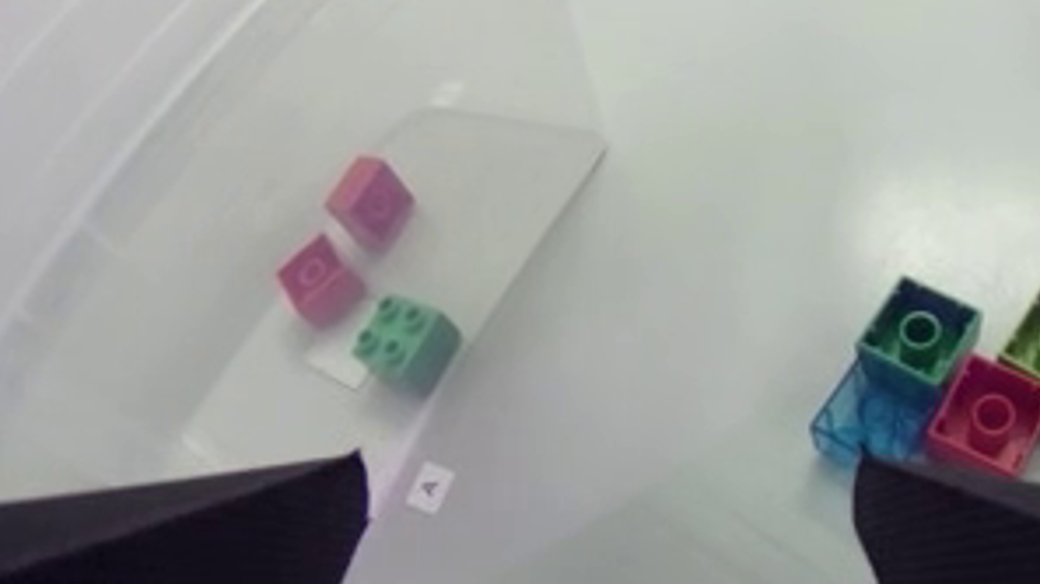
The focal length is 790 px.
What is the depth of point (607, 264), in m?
0.328
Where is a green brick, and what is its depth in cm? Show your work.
Pixel: (411, 340)
Endpoints: (387, 383), (426, 305)
Span in the image = √((426 − 387)² + (383 − 305)²) = 87 px
Physical span ≈ 3.3 cm
Depth = focal length × physical span / span in the image = 790 × 3.3 / 87 = 30.0 cm
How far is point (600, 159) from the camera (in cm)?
36.5
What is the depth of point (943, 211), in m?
0.289
